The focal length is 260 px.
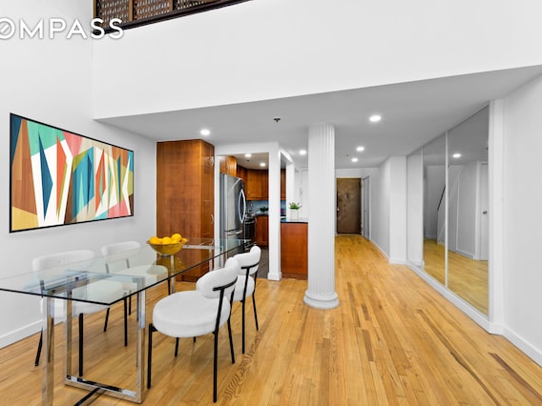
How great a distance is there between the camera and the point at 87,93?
2.87m

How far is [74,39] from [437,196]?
16.3 ft

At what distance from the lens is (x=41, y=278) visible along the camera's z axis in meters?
1.55

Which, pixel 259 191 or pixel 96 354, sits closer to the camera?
pixel 96 354

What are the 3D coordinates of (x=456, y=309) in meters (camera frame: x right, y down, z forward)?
(2.15, 1.24, 3.16)

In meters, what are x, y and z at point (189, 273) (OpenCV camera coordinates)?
(-1.29, 1.10, 4.03)

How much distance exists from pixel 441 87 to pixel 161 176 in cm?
375

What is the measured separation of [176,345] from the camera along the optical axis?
6.91 feet

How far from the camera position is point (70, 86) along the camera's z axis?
267cm

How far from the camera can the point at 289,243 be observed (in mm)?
4370

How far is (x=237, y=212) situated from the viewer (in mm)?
5181

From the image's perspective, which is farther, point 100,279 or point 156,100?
point 156,100

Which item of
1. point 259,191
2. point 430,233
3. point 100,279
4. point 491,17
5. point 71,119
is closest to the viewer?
point 100,279

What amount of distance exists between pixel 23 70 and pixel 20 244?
1.59 meters

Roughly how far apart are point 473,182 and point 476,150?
36 cm

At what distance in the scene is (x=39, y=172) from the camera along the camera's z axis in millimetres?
2325

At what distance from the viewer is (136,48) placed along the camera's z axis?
2793 millimetres

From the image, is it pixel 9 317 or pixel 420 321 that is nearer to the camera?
pixel 9 317

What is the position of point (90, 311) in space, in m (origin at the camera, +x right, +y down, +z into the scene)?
(-1.36, 0.81, 1.89)

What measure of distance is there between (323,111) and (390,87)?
28.5 inches

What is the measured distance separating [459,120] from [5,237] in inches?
189

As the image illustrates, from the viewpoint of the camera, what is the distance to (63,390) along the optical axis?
1660 millimetres

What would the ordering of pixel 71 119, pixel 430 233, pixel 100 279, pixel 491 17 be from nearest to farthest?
pixel 100 279 → pixel 491 17 → pixel 71 119 → pixel 430 233
